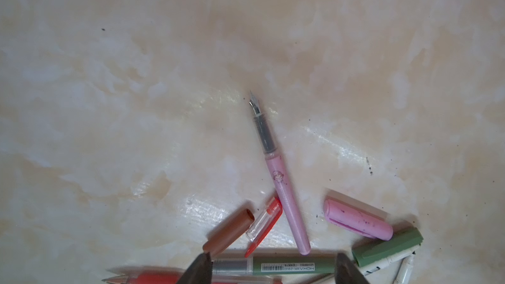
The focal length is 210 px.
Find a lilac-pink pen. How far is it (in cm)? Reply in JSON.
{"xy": [274, 160], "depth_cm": 15.3}
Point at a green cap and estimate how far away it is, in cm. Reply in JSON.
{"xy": [407, 238], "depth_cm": 17.2}
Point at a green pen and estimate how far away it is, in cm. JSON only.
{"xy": [257, 266], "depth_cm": 16.7}
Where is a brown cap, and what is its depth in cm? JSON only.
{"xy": [238, 223], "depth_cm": 15.8}
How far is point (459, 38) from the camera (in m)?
0.153
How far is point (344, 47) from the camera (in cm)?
14.8
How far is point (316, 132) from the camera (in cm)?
15.9
